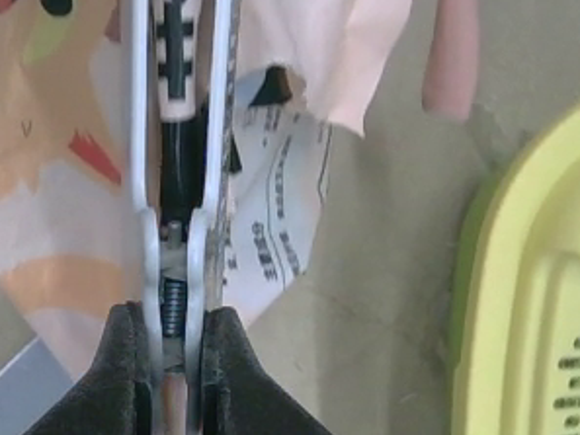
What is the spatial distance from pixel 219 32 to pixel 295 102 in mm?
55

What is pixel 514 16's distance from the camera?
0.331 metres

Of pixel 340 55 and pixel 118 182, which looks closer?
pixel 118 182

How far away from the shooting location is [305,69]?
0.185m

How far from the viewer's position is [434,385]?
0.345m

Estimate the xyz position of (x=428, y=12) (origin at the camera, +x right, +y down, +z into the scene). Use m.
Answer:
(0.055, -0.082, 0.321)

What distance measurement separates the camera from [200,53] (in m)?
0.142

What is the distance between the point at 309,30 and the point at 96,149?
0.058 meters

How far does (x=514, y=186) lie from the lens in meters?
0.251

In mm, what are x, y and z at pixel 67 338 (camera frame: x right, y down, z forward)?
(-56, 30, 186)

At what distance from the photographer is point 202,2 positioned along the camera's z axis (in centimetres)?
14.1

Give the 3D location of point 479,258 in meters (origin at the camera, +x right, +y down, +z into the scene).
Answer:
(0.059, 0.013, 0.254)

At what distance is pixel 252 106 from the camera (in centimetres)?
18.2

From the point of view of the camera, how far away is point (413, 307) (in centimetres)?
33.7

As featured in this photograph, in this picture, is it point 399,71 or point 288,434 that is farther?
point 399,71

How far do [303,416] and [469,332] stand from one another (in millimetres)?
175

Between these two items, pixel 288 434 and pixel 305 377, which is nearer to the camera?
pixel 288 434

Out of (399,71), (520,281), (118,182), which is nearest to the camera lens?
(118,182)

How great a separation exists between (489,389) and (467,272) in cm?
6.0

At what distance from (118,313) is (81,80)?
69mm

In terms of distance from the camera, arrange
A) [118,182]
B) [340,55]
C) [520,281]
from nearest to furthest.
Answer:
[118,182] → [340,55] → [520,281]

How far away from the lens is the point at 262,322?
0.322 meters
